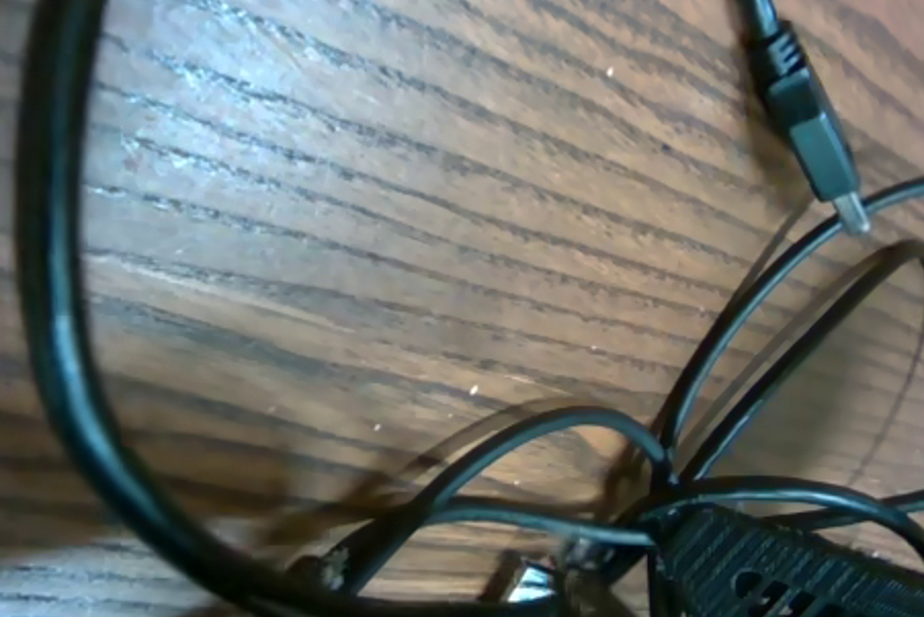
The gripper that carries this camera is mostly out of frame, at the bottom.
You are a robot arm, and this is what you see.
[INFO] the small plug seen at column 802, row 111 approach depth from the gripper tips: 3 inches
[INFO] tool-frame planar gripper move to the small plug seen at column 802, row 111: Right: 3 inches; up: 2 inches
